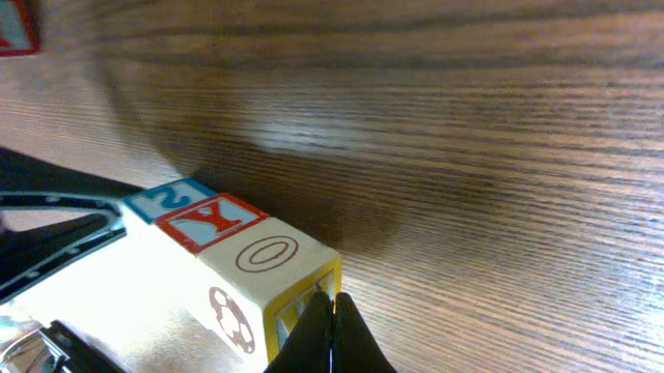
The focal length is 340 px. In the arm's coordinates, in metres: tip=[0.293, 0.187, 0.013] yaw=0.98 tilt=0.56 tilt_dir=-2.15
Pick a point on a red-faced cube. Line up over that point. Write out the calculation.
Red-faced cube: at (17, 26)
Going straight down, the gripper lands at: (366, 264)
Gap right in the image ≈ -0.197 m
Gap up in the image ≈ 0.073 m
Image right, in the arm's axes = (cos(yaw), sin(yaw)) = (cos(0.98), sin(0.98)) = (0.557, 0.830)
Image up, in the arm's axes = (-sin(yaw), cos(yaw)) = (-0.830, 0.557)
Move = gap right * image right + gap up * image up = -0.197 * (0.557, 0.830) + 0.073 * (-0.830, 0.557) = (-0.170, -0.123) m
Goal = tip + move = (0.293, 0.187) + (-0.170, -0.123) = (0.123, 0.064) m
Distance to move = sqrt((-0.170)^2 + (-0.123)^2) = 0.210 m
Lined up before the move (within 0.02 m)? 0.210 >= 0.02, so no
